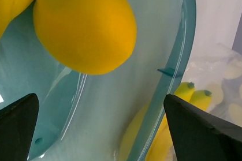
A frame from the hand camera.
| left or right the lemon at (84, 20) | left |
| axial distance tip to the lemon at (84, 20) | 3.0 centimetres |
